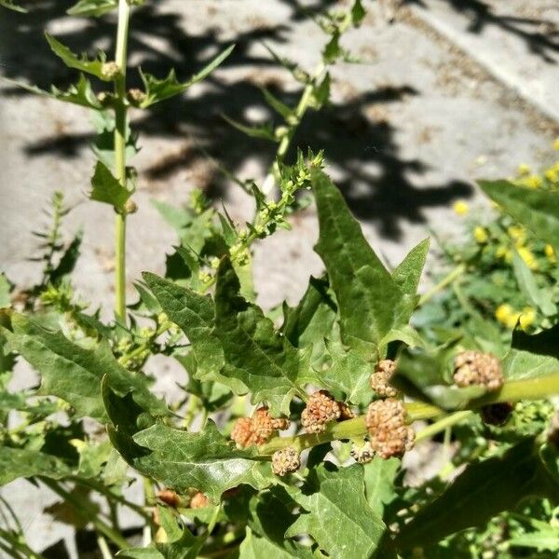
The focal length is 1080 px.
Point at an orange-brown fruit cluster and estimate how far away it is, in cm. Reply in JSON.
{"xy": [388, 428], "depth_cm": 21.5}
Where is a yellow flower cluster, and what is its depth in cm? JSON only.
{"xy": [515, 316], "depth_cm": 50.5}
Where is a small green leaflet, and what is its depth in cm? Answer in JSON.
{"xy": [365, 274], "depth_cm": 22.7}
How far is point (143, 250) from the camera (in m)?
0.58
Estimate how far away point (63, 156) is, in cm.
62.6
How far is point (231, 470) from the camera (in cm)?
24.3
